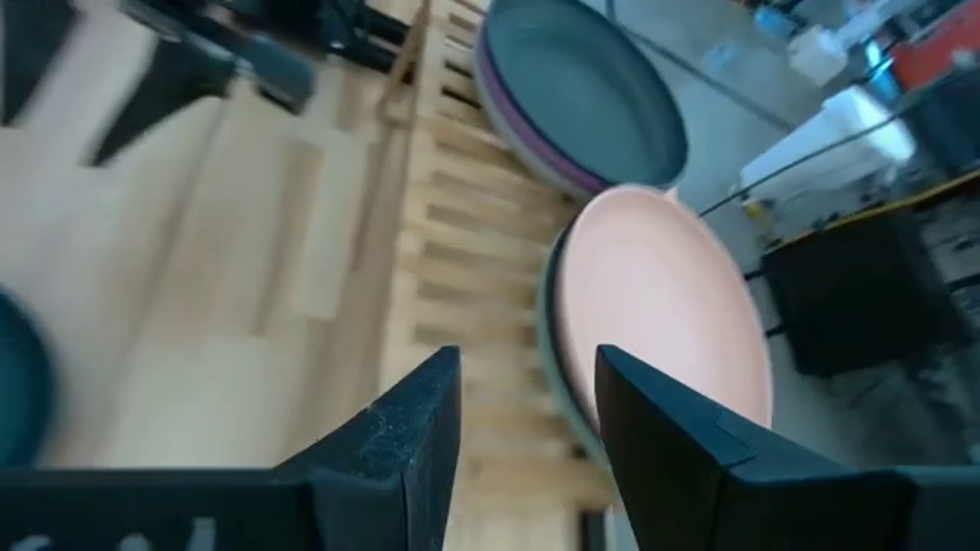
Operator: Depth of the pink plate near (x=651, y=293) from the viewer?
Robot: 33.7 cm.
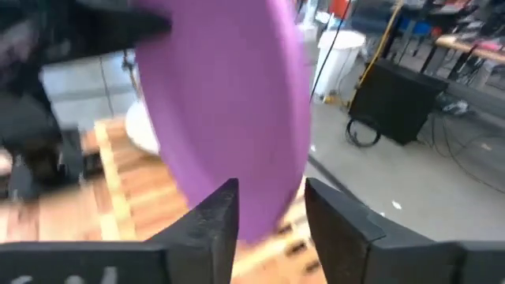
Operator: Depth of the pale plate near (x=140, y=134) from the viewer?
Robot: 40.3 cm.
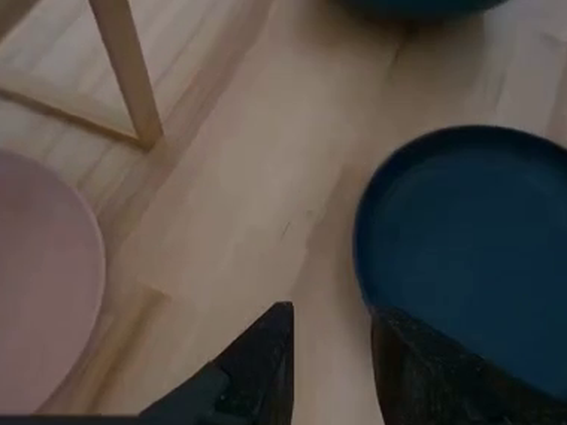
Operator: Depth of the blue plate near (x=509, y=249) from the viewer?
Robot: 32.1 cm.
